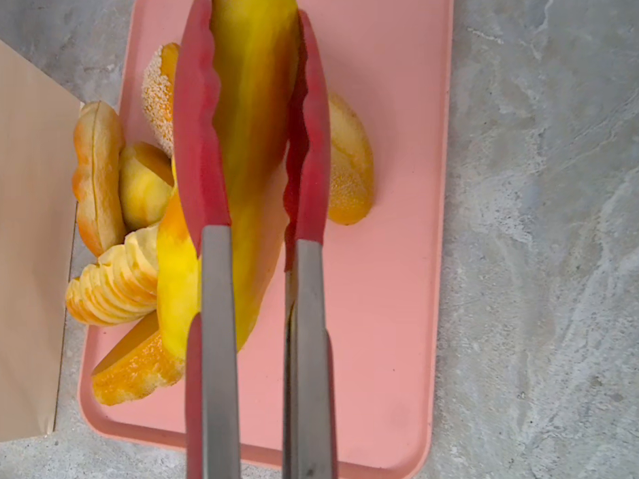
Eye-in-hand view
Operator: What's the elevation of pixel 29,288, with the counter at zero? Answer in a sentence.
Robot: Its height is 0.052 meters.
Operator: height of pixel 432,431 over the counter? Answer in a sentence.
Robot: It's 0.000 meters up.
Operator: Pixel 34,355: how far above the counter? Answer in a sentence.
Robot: Its height is 0.040 meters.
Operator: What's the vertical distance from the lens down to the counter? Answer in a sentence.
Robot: The camera is at 0.329 meters.
